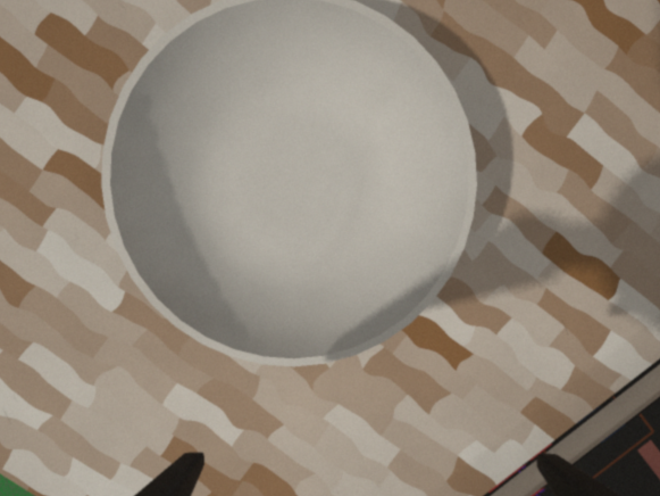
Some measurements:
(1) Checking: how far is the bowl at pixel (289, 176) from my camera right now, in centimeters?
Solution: About 19.4 centimeters from the camera.
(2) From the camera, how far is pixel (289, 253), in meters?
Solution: Depth: 0.197 meters.
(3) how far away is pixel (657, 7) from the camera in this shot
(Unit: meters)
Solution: It's 0.194 meters away.
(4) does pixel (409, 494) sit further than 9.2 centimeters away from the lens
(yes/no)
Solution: Yes
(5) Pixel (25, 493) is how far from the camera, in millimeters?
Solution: Depth: 1014 millimeters.
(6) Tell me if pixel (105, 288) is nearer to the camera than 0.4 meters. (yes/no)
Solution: Yes
